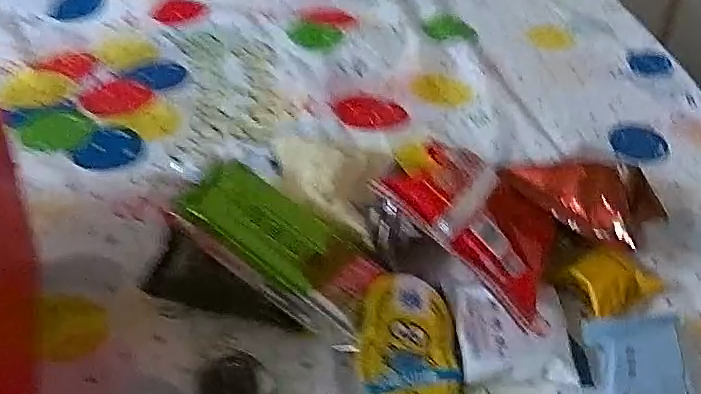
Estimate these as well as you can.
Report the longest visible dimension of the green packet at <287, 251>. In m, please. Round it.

Roughly 0.10 metres.

